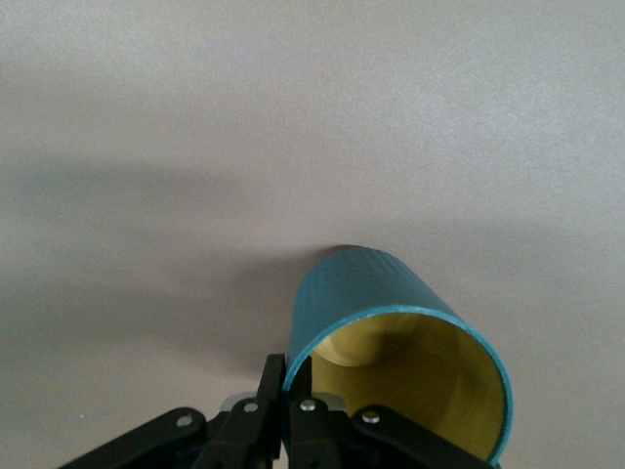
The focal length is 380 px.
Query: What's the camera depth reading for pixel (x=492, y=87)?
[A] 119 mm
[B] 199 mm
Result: B
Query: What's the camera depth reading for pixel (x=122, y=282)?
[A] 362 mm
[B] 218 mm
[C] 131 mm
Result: B
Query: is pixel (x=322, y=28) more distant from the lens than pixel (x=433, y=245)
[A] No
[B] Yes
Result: A
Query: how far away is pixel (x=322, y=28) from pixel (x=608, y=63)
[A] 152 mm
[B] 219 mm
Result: A
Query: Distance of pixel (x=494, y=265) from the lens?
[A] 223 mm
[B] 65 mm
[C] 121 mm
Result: A
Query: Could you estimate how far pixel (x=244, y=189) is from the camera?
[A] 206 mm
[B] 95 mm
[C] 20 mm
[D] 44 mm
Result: A
